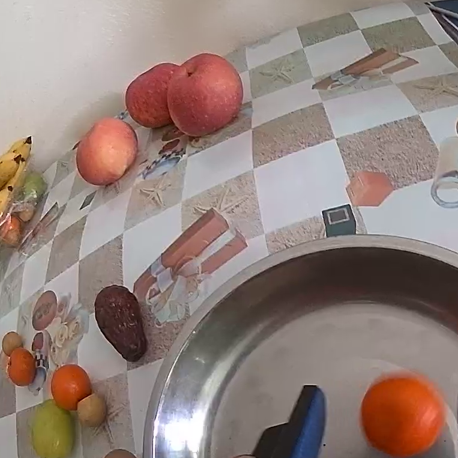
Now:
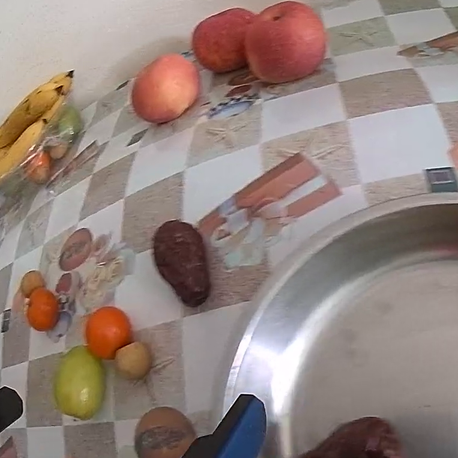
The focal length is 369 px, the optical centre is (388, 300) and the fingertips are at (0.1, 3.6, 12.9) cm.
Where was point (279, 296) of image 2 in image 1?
[186, 353]
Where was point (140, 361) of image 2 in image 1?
[97, 411]
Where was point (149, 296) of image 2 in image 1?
[102, 352]
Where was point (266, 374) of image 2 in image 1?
[184, 422]
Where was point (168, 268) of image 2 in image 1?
[108, 329]
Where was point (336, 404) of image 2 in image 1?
[246, 446]
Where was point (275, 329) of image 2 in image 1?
[187, 382]
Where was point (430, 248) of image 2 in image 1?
[320, 291]
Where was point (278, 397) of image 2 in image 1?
[194, 442]
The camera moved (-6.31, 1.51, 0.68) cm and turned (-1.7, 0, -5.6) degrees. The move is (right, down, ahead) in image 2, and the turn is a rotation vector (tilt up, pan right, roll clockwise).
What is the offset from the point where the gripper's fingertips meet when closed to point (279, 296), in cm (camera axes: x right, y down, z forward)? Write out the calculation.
Same point in image 1: (186, 353)
Lens distortion: too large to triangulate
Depth by eye ≈ 18.4 cm
Right of the camera ≈ -5.6 cm
Down from the camera ≈ -0.2 cm
Offset = (right, down, depth) - fingertips = (-5.6, -0.2, 18.4) - (0.1, 3.6, 12.9) = (-5.7, -3.8, 5.5) cm
Between the fingers? no
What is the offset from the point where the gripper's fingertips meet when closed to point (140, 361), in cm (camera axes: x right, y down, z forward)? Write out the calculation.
Same point in image 1: (97, 411)
Lens distortion: too large to triangulate
Depth by eye ≈ 19.3 cm
Right of the camera ≈ -15.6 cm
Down from the camera ≈ 3.9 cm
Offset = (right, down, depth) - fingertips = (-15.6, 3.9, 19.3) - (0.1, 3.6, 12.9) = (-15.7, 0.3, 6.4) cm
Between the fingers? no
